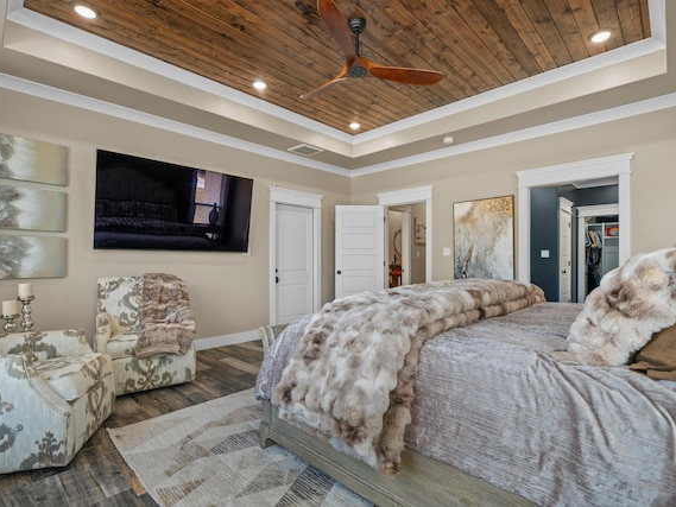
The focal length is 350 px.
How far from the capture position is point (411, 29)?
9.20ft

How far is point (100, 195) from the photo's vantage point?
3593mm

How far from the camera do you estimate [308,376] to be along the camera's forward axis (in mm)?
1588

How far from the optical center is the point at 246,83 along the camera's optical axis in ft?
12.5

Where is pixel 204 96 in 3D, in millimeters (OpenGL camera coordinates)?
(-1387, 1646, -3765)

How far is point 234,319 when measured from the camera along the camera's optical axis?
4.65m

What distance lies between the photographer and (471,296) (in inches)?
70.7

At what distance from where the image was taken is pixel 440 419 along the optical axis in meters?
1.31

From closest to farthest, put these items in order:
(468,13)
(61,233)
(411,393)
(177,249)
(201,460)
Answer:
(411,393) < (201,460) < (468,13) < (61,233) < (177,249)

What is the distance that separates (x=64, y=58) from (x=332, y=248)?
390 centimetres

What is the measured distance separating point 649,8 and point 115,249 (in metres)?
5.06

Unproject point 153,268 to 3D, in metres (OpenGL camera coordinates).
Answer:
(-2.04, -0.17, -4.02)

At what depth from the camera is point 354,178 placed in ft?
20.1

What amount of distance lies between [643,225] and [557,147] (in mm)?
1203

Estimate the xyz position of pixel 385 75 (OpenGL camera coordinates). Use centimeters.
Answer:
(38, 141, -278)

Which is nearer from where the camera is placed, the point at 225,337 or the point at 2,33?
the point at 2,33

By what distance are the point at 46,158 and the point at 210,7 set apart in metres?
2.06

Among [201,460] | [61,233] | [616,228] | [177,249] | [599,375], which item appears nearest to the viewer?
[599,375]

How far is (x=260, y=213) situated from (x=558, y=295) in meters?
4.46

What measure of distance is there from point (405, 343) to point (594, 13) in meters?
2.99

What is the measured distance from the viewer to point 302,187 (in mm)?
5430

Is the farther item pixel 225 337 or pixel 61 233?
pixel 225 337

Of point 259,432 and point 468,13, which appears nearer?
point 259,432
